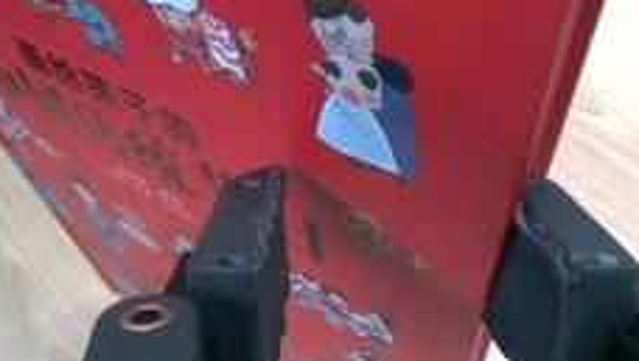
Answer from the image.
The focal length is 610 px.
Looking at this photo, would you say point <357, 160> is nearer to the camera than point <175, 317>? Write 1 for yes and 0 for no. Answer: 0
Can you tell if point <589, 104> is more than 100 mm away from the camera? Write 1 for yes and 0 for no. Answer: 1
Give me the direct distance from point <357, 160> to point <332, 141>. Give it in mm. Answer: 5 mm
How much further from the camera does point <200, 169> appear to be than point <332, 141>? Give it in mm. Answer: 51 mm
